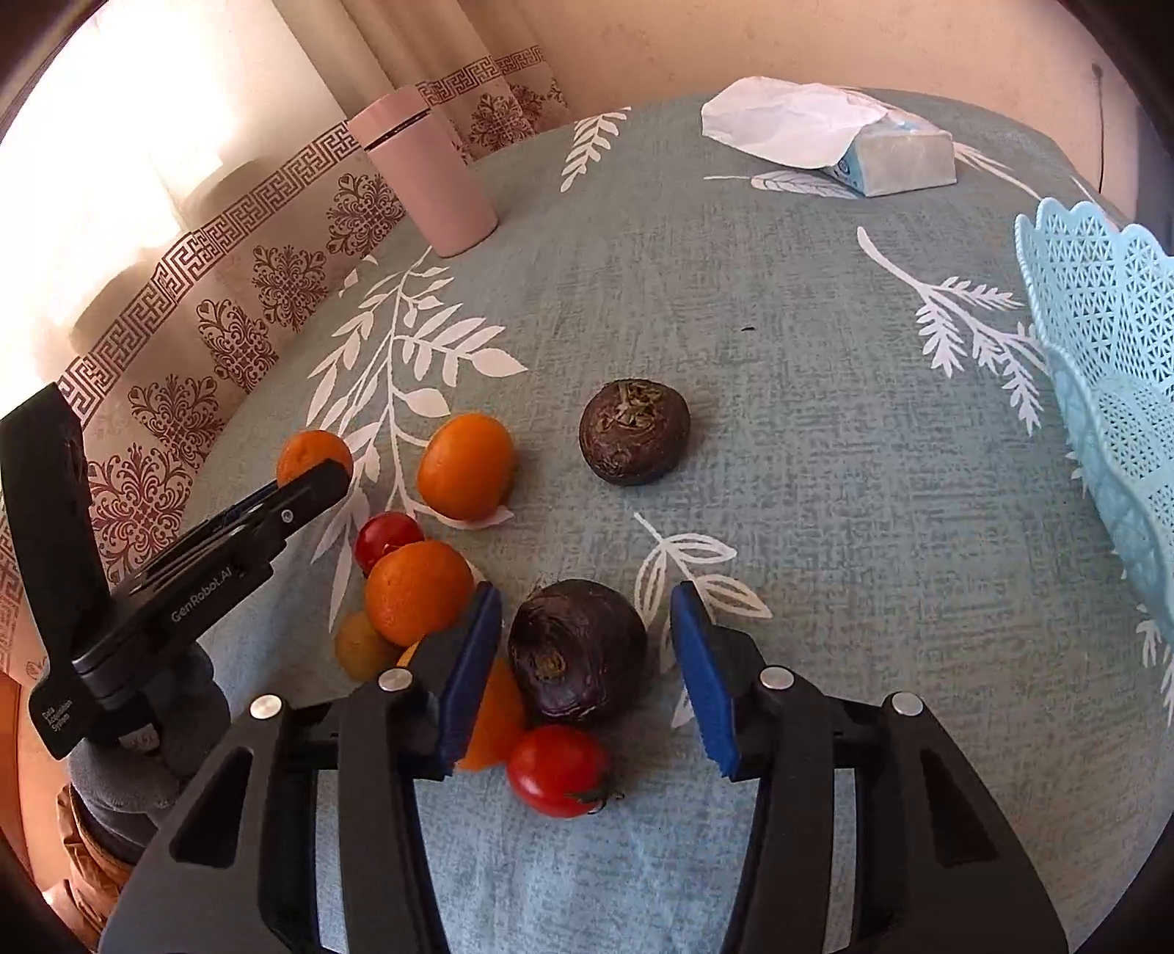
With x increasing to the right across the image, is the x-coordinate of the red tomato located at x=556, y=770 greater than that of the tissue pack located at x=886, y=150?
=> no
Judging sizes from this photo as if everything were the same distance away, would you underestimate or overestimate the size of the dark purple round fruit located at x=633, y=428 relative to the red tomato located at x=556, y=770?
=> underestimate
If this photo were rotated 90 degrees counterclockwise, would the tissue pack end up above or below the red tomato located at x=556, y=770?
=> above
